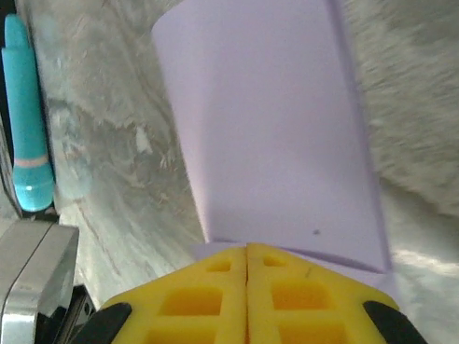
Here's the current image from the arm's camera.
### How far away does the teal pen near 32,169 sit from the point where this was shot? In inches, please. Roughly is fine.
About 17 in.

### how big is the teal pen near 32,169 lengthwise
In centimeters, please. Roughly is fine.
About 24 cm.

